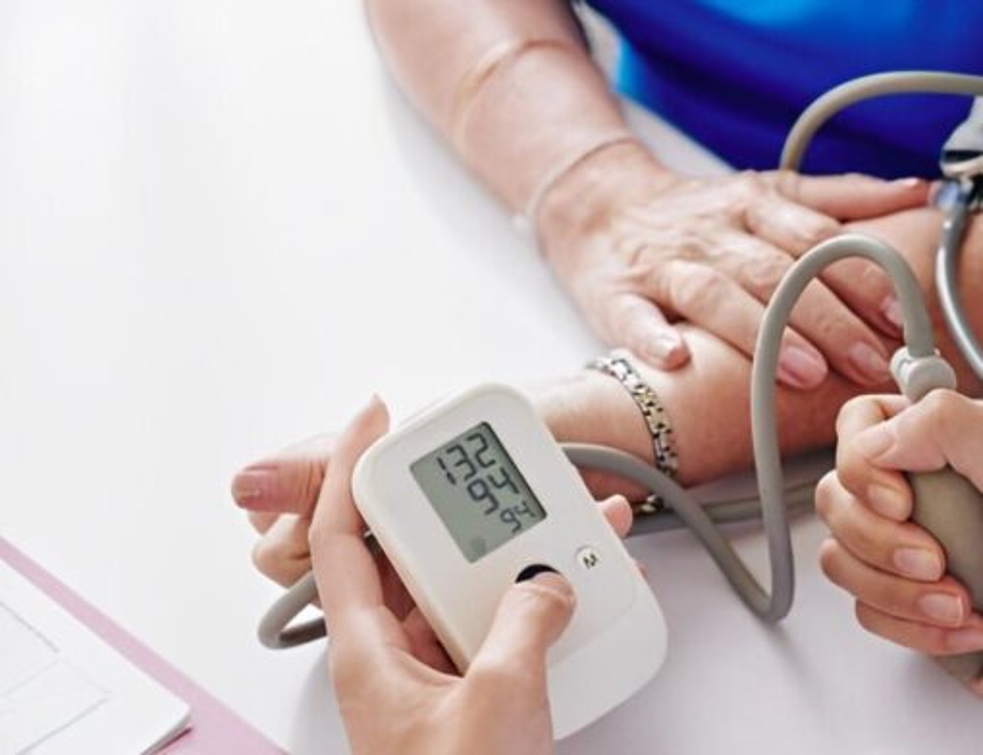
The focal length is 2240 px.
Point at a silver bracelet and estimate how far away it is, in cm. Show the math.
Pixel: (648, 415)
Endpoints: (615, 351), (662, 507)
Size in the image = sqrt((662 - 615)^2 + (507 - 351)^2) = 163 px
Physical size: about 6.2 cm
Depth = focal length * physical size / size in the image = 2240 * 6.2 / 163 = 85.2 cm
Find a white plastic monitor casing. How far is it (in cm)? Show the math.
Pixel: (557, 544)
Endpoints: (399, 428), (638, 686)
Size in the image = sqrt((638 - 399)^2 + (686 - 428)^2) = 352 px
Physical size: about 11.7 cm
Depth = focal length * physical size / size in the image = 2240 * 11.7 / 352 = 74.5 cm
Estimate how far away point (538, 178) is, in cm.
96.3
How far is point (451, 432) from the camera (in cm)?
74.7
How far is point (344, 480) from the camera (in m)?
0.748
